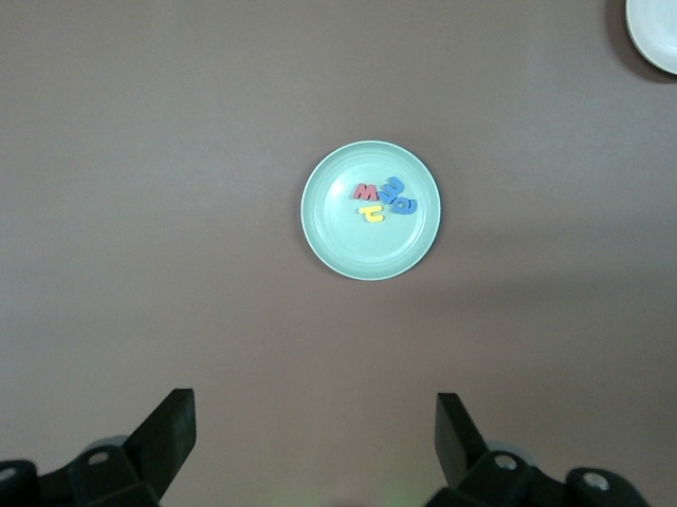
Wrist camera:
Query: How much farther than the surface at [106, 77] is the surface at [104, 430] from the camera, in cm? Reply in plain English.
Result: The surface at [104, 430] sits deeper in the scene than the surface at [106, 77], by 9.3cm.
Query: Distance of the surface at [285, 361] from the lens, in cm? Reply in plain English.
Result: From the viewpoint of this photo, the surface at [285, 361] is 65.7cm away.
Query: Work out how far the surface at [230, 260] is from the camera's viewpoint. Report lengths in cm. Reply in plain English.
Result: From where the picture was taken, the surface at [230, 260] is about 63.4cm away.
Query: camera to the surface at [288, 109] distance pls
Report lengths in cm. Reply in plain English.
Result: In this image, the depth of the surface at [288, 109] is roughly 59.4cm.
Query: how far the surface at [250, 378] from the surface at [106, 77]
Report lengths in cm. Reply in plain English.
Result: The straight-line distance between the surface at [250, 378] and the surface at [106, 77] is 50.7cm.
